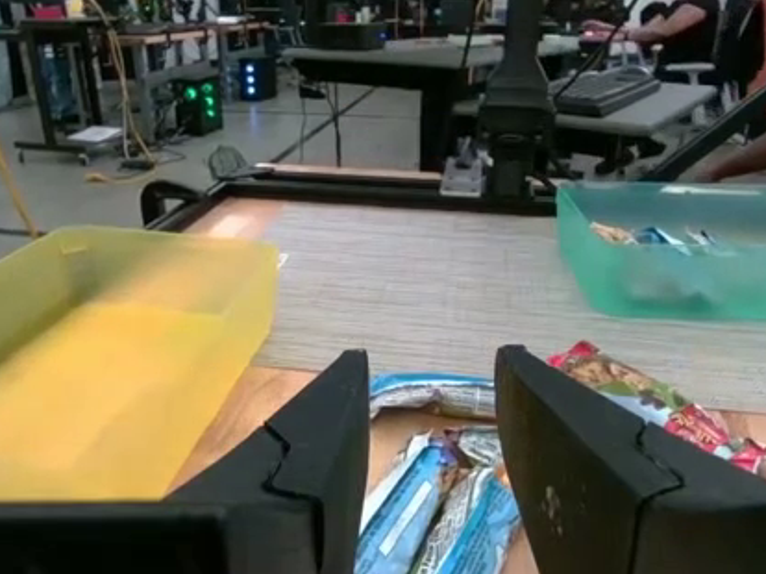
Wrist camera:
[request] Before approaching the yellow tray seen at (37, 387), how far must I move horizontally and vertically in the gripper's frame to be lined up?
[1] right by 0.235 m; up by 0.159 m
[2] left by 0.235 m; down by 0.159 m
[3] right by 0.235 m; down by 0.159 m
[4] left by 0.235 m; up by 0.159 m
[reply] 2
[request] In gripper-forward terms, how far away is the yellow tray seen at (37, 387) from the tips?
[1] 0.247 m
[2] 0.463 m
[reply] 1
